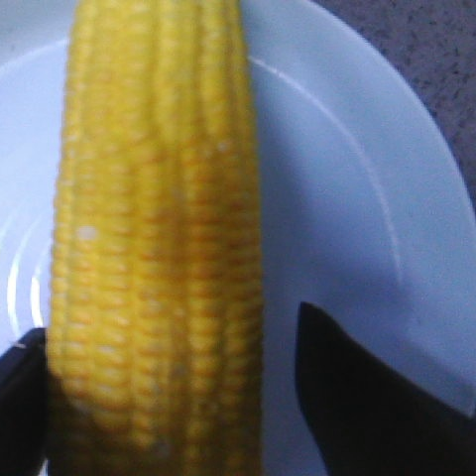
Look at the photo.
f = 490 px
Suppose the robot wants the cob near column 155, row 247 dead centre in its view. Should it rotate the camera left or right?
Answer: left
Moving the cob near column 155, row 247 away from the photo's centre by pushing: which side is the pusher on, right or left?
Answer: right
